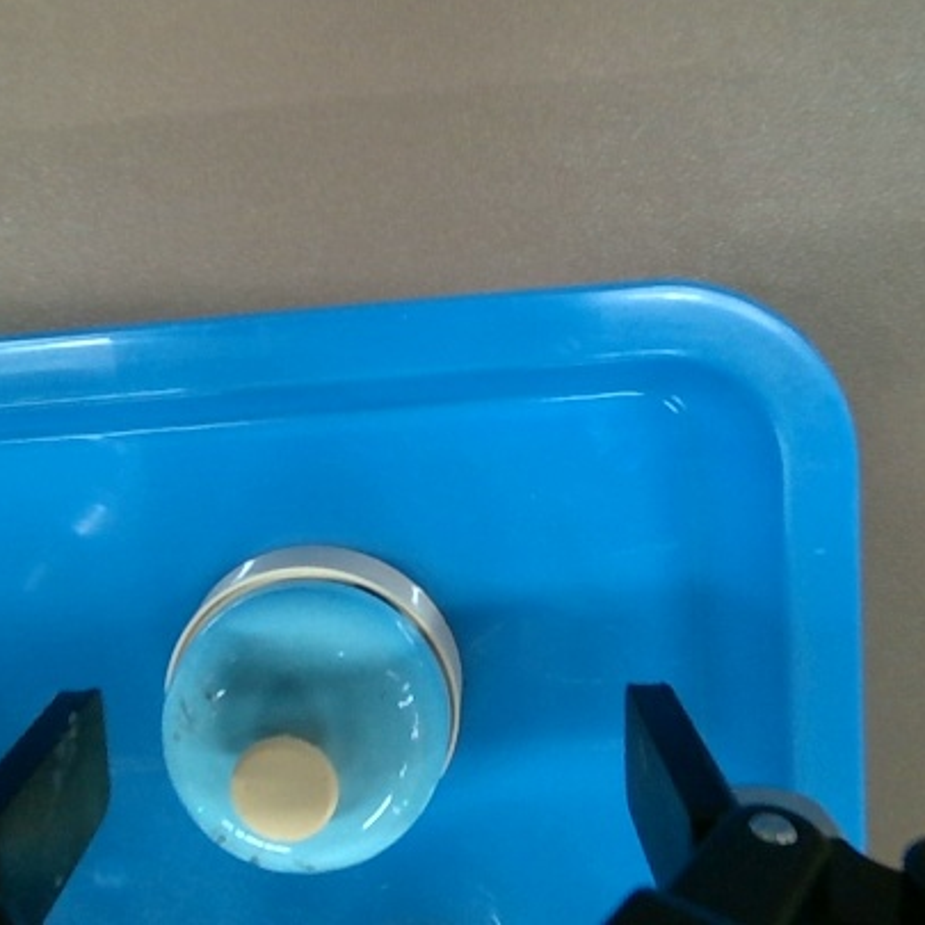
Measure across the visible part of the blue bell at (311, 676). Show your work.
Actual span ≈ 6.3 cm
Edge pixels: (311, 547), (311, 873)
Span in the image = 873 − 547 = 326 px
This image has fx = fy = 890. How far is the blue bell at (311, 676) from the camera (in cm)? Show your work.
Depth = focal length × actual span ÷ span in the image = 890 × 6.3 ÷ 326 = 17.2 cm
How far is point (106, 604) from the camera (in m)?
0.201
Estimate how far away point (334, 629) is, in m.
0.171
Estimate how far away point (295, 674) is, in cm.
16.6
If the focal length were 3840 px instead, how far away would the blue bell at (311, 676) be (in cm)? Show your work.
Depth = focal length × actual span ÷ span in the image = 3840 × 6.3 ÷ 326 = 74.2 cm
